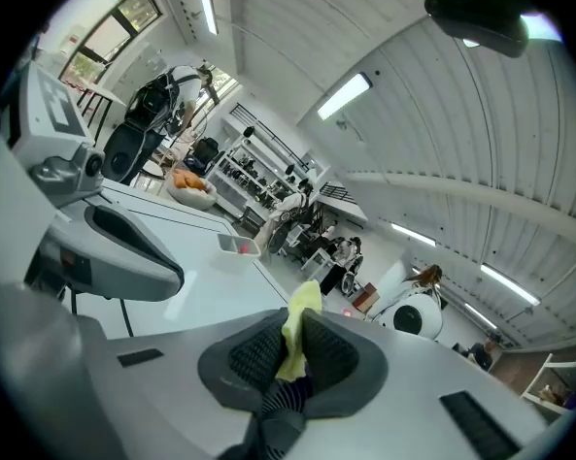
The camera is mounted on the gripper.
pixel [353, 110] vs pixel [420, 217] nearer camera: pixel [353, 110]
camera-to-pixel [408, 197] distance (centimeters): 249
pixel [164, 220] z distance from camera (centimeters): 36
